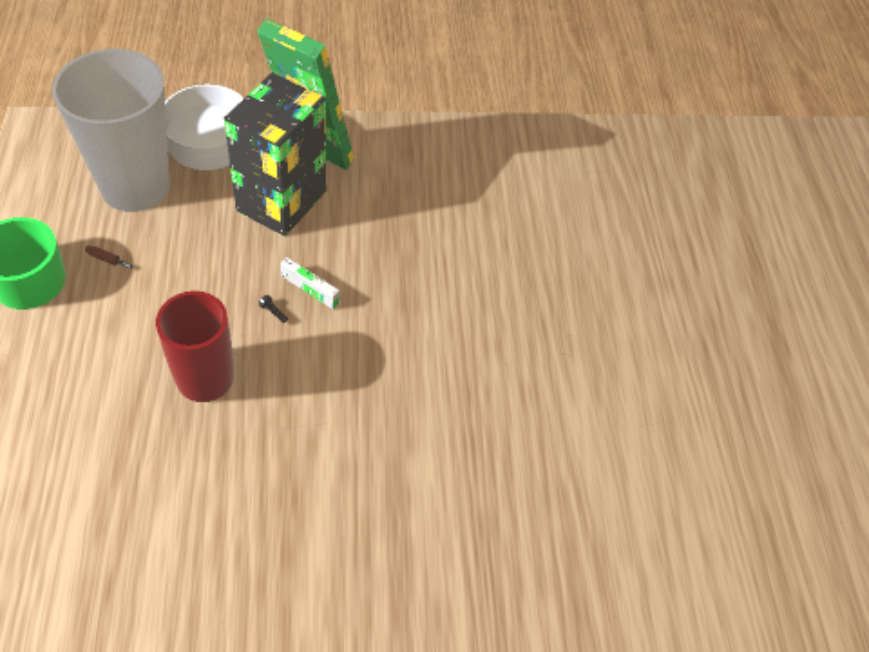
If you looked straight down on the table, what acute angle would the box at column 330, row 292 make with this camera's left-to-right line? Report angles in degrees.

35

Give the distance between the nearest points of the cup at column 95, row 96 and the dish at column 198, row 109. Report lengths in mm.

9

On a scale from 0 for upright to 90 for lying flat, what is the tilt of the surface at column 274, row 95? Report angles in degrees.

90

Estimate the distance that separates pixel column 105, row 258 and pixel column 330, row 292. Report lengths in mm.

185

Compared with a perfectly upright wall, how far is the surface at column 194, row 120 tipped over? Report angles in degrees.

90

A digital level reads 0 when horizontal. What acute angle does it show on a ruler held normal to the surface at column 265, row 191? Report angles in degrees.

0

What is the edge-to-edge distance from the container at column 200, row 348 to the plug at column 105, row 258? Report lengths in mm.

97

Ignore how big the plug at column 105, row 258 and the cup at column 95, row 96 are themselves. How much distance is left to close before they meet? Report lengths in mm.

44

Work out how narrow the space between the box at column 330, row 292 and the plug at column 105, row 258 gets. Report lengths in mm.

119

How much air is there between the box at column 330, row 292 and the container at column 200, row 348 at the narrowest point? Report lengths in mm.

84

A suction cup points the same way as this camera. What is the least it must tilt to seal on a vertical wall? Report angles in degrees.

55

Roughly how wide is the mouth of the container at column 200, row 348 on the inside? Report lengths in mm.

42

